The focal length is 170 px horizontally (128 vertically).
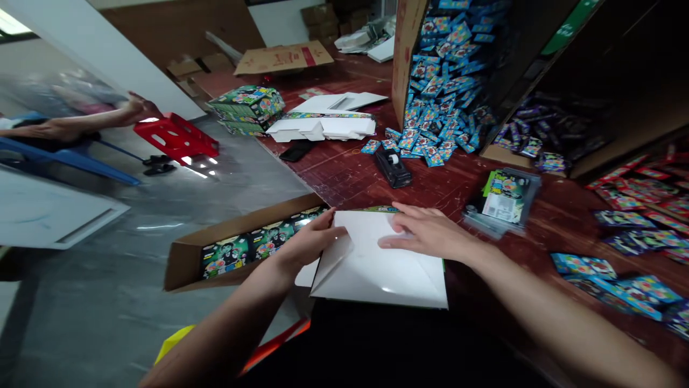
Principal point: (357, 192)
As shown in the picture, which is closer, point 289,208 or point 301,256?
point 301,256

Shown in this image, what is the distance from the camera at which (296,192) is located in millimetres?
1383

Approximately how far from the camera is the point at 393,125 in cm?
75.1

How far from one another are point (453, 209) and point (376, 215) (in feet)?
0.772

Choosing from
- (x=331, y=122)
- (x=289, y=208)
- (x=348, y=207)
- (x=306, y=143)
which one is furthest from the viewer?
(x=289, y=208)

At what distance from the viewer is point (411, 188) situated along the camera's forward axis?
499 millimetres

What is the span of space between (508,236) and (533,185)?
7.93 inches

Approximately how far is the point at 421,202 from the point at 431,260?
0.707 feet

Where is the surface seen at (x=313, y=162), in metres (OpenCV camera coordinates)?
(-0.156, -0.144, 0.615)

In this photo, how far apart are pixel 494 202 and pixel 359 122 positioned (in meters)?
0.517

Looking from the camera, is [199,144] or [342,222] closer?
[342,222]

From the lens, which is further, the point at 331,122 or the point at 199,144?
the point at 199,144

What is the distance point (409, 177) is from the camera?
47.0 centimetres

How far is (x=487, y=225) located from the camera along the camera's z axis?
15.81 inches

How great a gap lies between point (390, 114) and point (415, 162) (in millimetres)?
427

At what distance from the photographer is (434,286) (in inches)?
10.53

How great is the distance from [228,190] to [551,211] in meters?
1.930

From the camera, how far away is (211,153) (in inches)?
69.54

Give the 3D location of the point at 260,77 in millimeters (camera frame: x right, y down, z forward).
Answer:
(-713, -1123, 1259)

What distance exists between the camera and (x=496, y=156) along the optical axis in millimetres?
546

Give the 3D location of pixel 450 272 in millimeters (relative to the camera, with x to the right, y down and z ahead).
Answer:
(193, 220, 355)

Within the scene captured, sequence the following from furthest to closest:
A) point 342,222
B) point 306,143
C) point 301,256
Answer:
1. point 306,143
2. point 342,222
3. point 301,256

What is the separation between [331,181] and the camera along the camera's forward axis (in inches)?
21.46
